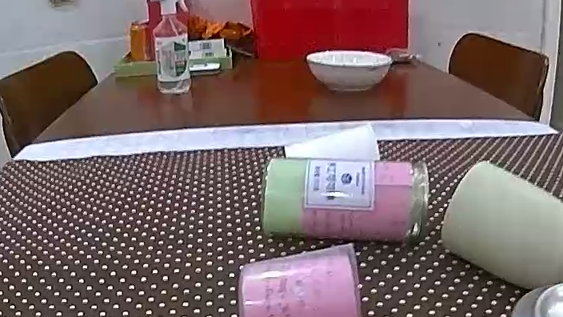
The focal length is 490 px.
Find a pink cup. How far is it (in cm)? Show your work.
Location: (301, 302)
Endpoints: (240, 313), (359, 301)
Span in pixels = √((359 - 240)² + (313 - 301)²) = 120 px
True span ≈ 6.7 cm
Distance = focal length · true span / span in pixels = 490 · 6.7 / 120 = 27.4 cm
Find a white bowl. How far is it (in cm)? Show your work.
Location: (345, 71)
Endpoints: (311, 71), (388, 71)
Span in pixels = 388 - 311 = 77 px
True span ≈ 14.8 cm
Distance = focal length · true span / span in pixels = 490 · 14.8 / 77 = 94.2 cm
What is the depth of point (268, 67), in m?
1.16
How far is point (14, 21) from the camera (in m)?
1.35
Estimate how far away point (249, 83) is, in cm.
100.2
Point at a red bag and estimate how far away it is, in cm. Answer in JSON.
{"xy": [331, 3], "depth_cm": 118.4}
